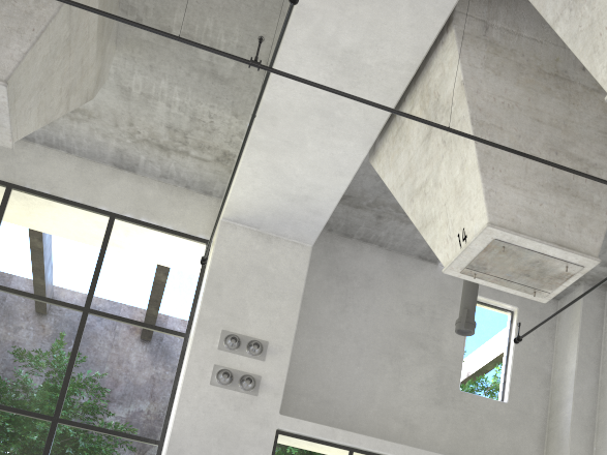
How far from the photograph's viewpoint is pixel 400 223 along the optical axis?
14.3 m

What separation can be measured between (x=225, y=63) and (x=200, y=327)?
3563 mm

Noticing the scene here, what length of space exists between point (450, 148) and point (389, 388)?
5.69m

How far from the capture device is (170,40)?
460 inches

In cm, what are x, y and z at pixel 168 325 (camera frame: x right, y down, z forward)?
(-502, 363, 3416)

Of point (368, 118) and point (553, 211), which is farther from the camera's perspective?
point (368, 118)

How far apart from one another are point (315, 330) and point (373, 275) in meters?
1.43

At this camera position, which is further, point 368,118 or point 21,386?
point 21,386

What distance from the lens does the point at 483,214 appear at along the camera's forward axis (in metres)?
8.64

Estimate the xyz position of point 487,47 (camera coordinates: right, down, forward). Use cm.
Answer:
(184, -177, 940)

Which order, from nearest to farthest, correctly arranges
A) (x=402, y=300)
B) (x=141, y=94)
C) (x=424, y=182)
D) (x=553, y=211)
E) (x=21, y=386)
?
(x=553, y=211), (x=424, y=182), (x=141, y=94), (x=402, y=300), (x=21, y=386)

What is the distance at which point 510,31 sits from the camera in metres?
9.56

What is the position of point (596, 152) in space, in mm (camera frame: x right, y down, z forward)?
(2937, -754, 9209)

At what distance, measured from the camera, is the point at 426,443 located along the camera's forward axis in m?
13.8

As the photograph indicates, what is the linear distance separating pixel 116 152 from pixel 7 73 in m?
5.98

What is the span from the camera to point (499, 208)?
28.3 ft

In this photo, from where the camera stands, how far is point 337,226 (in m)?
14.8

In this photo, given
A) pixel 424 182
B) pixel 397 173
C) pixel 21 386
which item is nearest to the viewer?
pixel 424 182

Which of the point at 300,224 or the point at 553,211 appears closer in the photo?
the point at 553,211

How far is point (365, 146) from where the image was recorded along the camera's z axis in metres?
11.4

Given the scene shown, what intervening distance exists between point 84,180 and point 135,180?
756mm

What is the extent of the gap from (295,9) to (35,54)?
102 inches

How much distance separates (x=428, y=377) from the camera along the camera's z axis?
14.3 meters
